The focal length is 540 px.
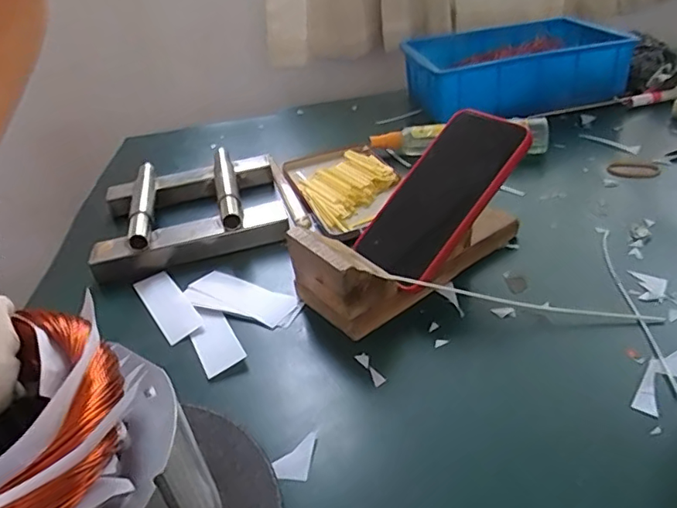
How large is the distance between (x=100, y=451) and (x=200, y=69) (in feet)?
3.489

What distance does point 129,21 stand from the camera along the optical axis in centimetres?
110.1

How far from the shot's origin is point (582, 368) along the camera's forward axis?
0.380m

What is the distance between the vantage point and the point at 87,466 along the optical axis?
7.49 inches

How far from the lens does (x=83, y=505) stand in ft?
0.617

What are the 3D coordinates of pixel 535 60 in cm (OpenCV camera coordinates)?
(25.9, -25.5, 70.1)

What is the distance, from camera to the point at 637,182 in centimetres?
59.1

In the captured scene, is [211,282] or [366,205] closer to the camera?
[211,282]

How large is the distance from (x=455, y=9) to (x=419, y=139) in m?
0.530

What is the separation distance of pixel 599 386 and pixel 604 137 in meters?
0.424

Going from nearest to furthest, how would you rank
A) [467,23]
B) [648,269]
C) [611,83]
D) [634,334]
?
1. [634,334]
2. [648,269]
3. [611,83]
4. [467,23]

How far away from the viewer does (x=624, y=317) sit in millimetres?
407

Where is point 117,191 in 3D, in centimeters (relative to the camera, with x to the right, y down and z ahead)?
(-26.2, -7.4, 63.3)

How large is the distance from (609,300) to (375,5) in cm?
82.0

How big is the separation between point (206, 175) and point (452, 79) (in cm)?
33.8

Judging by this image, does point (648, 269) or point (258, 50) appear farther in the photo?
point (258, 50)

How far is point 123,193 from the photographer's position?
0.628 metres

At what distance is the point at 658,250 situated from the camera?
0.475 metres

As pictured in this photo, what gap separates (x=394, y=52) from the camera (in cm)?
108.9

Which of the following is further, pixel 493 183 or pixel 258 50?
pixel 258 50

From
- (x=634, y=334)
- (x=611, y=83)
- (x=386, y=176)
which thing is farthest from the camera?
(x=611, y=83)

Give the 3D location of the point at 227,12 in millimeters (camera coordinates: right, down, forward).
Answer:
(-230, -497, 1090)

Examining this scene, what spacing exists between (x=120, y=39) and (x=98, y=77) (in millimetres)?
91
